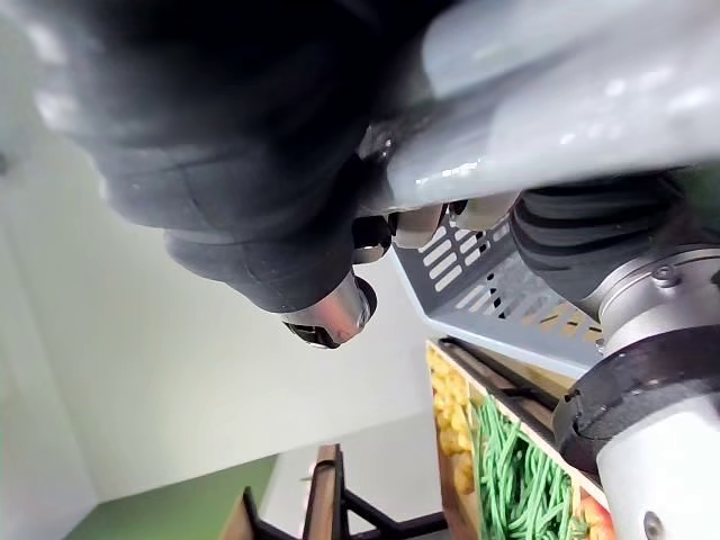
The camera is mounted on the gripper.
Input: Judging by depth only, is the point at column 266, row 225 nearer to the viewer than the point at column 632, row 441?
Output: Yes
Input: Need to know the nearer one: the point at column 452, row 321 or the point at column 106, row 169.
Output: point at column 106, row 169
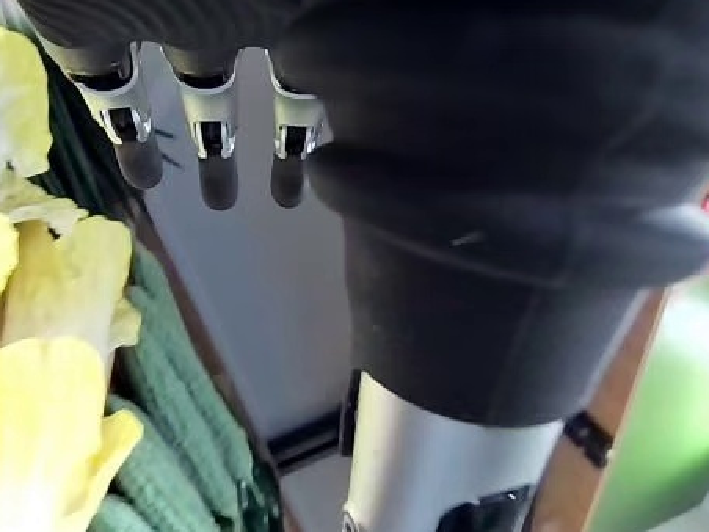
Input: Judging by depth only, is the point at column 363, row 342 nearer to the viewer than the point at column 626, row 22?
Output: No
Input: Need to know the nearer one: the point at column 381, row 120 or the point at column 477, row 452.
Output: point at column 381, row 120
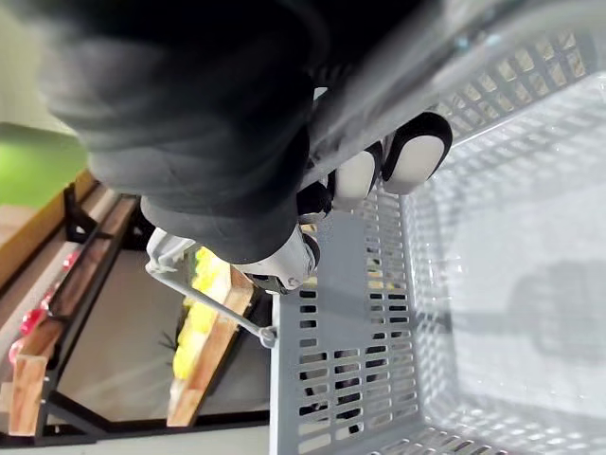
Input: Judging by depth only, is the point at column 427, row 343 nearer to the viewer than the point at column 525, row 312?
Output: No
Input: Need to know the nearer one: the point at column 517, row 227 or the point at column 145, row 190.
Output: point at column 145, row 190
